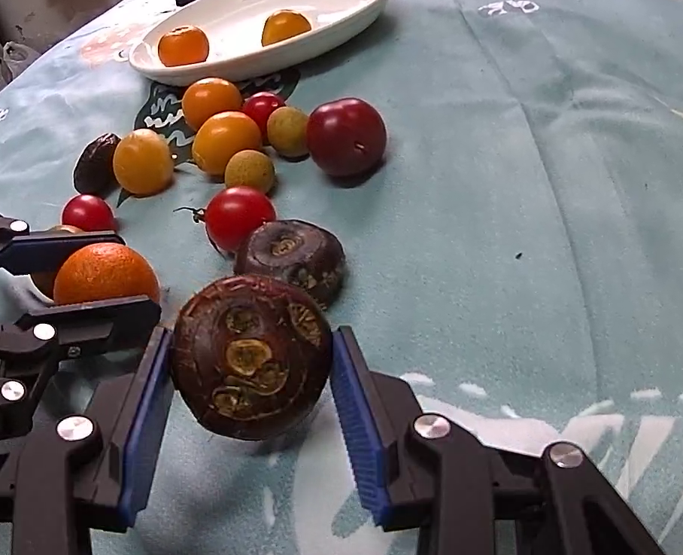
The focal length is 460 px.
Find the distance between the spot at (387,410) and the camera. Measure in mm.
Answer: Approx. 93 mm
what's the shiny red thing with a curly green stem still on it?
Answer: it looks like a small cherry tomato.
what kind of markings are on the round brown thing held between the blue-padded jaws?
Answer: it has tan, scar-like spots and thin ring lines on its dark brown skin.
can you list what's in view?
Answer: small tomatoes, an orange, round dark brown things, little yellow-green fruits, a dark wrinkly fruit, a white dish, a tablecloth and gripper jaws
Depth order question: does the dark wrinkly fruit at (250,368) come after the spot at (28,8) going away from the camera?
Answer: No
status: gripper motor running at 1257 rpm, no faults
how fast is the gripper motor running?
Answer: the gripper motor is running at 1257 rpm.
